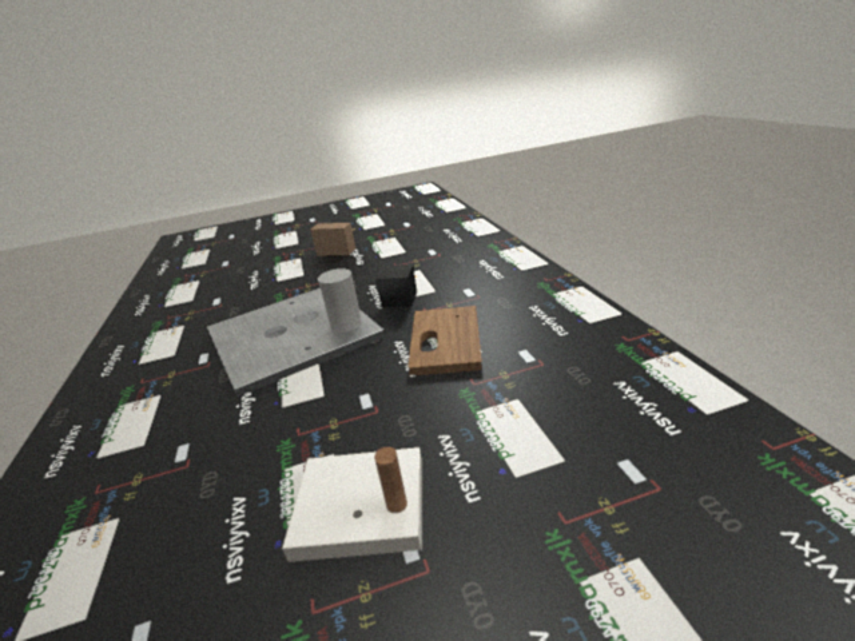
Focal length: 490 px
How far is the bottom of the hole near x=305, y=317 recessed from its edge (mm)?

4 mm.

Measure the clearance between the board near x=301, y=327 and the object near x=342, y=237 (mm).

137 mm.

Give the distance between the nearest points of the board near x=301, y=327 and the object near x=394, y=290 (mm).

30 mm.

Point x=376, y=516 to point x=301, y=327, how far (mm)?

310 mm.

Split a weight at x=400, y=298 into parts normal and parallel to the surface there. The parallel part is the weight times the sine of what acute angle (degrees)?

90 degrees.

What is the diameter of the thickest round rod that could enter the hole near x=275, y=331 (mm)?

28 mm.

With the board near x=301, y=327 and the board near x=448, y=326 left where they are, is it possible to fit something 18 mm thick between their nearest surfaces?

Yes.

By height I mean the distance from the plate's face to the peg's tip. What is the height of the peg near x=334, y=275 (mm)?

63 mm.

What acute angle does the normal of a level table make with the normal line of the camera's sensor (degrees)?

61 degrees.

